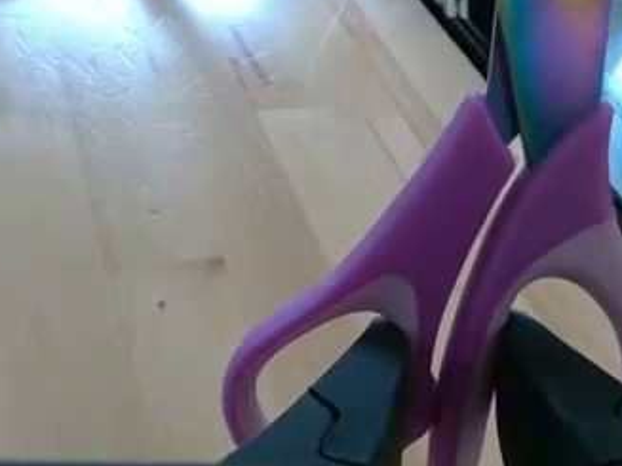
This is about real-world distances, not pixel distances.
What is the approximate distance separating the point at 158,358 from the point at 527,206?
181mm

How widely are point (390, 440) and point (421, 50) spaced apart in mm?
412

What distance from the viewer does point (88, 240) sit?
0.269 m

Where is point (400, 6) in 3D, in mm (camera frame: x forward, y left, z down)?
(488, -72, -181)

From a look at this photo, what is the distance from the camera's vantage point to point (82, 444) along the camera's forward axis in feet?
0.698

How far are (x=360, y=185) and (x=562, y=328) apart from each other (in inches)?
5.04

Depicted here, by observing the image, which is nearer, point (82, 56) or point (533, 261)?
point (533, 261)

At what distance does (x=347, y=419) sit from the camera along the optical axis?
69mm

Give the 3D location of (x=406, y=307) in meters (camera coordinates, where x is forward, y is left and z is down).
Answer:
(0.098, -0.016, 0.012)

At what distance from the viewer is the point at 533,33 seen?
0.083 m

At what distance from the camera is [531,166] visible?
9.0 centimetres

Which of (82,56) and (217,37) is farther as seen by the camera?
(217,37)

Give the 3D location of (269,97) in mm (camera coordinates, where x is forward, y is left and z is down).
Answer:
(365, 23, -79)

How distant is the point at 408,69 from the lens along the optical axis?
425 millimetres

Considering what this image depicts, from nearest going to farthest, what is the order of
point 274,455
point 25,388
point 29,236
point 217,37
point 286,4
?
point 274,455 < point 25,388 < point 29,236 < point 217,37 < point 286,4

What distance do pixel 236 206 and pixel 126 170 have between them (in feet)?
0.178

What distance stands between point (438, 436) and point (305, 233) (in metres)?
0.206

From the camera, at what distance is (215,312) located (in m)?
0.259

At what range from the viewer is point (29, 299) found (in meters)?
0.244

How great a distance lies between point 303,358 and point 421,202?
169mm

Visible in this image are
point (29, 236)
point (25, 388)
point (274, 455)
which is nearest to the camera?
point (274, 455)

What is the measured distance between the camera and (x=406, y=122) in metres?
0.382
